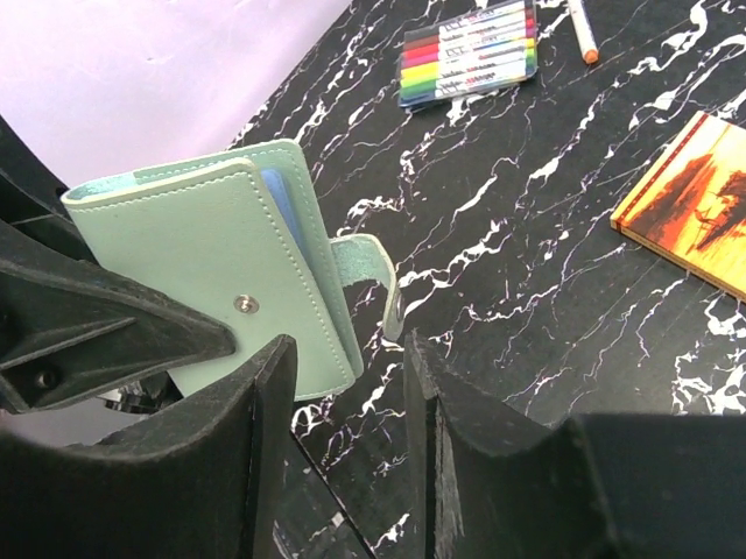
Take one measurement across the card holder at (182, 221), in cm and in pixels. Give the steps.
Physical span ~ 10.0 cm
Opposite edges: (182, 162), (328, 393)
Apparent span = sqrt((328 - 182)**2 + (393 - 162)**2) = 273 px
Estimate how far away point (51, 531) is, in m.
0.039
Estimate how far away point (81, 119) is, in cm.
60.4
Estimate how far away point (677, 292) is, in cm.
37.7
